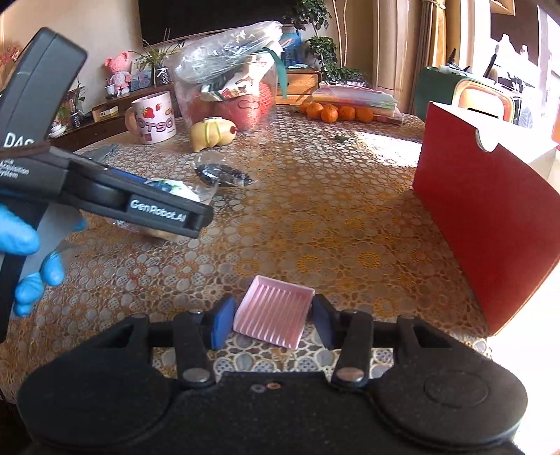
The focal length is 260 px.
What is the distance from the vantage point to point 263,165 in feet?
1.08

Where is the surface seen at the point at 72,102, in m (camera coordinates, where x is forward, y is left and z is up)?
(1.487, 1.730, 1.173)

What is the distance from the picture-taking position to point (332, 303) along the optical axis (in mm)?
171

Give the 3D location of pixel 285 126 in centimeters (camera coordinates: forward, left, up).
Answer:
(45.9, -2.1, 21.2)

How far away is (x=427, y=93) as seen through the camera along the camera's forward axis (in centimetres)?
38.6

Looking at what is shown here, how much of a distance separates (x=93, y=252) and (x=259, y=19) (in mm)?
1872

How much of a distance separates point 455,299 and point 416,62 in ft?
5.49

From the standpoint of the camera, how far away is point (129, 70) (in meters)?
1.53

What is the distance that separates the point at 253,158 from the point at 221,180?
0.328ft

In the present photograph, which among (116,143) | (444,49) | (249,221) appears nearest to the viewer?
(249,221)

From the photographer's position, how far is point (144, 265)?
0.21 metres

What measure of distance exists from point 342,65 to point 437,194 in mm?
1699

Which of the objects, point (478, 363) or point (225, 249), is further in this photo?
point (225, 249)

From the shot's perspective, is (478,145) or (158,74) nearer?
(478,145)

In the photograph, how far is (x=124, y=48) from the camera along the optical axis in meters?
1.39

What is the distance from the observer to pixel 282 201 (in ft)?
0.87

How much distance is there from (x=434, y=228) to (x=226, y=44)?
0.45 m

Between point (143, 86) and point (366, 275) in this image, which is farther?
point (143, 86)

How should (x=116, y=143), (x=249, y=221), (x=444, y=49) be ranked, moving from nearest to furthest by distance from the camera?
(x=249, y=221) → (x=116, y=143) → (x=444, y=49)

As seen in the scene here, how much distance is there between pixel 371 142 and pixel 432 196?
7.76 inches

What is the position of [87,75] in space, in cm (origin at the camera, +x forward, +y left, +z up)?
(147.4, 161.4, 141.1)

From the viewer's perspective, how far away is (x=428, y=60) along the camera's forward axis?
1051 mm

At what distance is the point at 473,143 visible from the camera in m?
0.15
